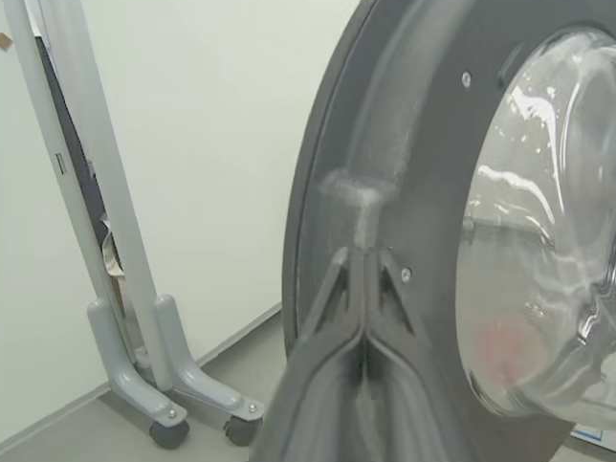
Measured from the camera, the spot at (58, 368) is 0.907 metres away.
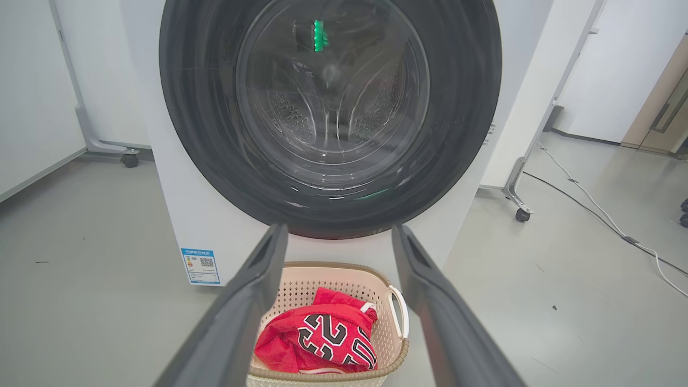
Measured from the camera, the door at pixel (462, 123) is 0.402 metres away.
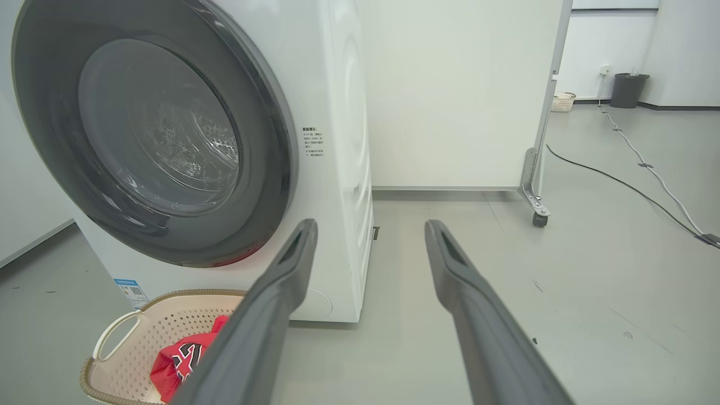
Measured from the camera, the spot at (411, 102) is 0.905 metres away.
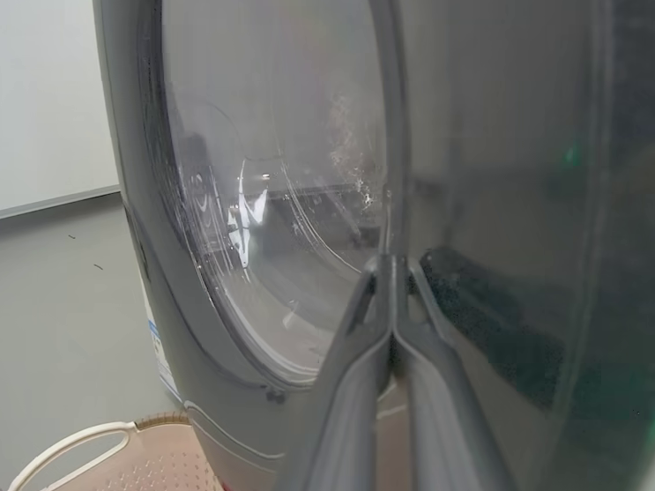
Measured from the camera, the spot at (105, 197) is 1.200 metres away.
